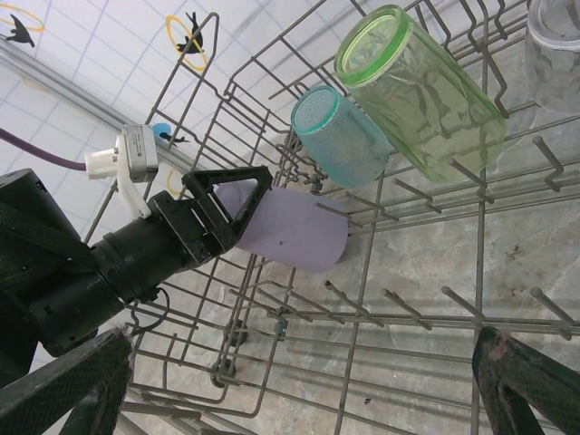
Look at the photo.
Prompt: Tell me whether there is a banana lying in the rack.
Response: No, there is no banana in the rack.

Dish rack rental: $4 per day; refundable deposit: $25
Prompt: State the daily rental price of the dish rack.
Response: $4 per day

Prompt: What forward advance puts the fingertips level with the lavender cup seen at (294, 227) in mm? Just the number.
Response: 239

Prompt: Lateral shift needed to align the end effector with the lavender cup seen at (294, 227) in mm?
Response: left 4

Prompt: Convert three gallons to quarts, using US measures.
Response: Three US gallons equal 12 quarts.

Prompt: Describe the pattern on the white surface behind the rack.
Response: It has a grid of thin lines forming squares.

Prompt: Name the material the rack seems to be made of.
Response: Metal wire, possibly coated

